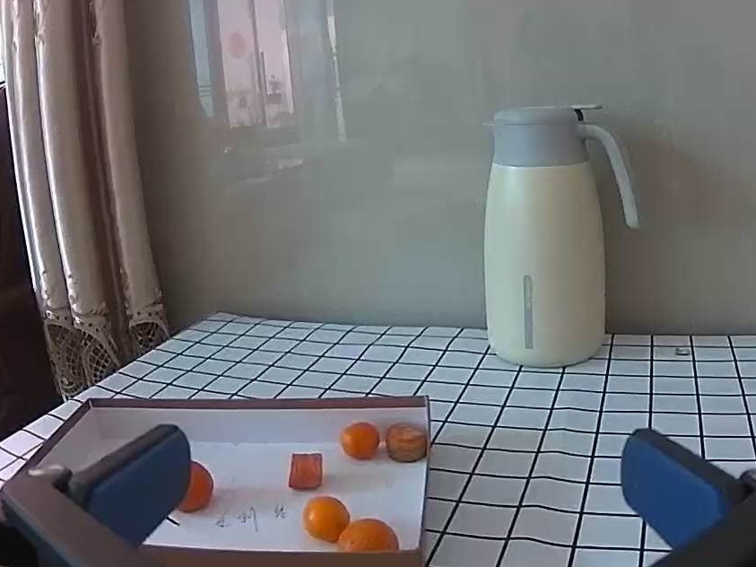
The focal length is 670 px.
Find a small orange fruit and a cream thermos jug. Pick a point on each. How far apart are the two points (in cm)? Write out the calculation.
Small orange fruit: pixel (361, 436), depth ≈ 55.2 cm
Cream thermos jug: pixel (541, 210), depth ≈ 66.3 cm
Offset across the image ≈ 26.4 cm
Depth offset = 66.3 - 55.2 = 11.1 cm
Total distance = √(offset across the image² + depth offset²) = √(26.4² + 11.1²) = 28.6 cm
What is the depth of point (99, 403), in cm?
58.8
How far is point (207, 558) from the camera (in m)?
0.377
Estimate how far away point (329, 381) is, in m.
0.719
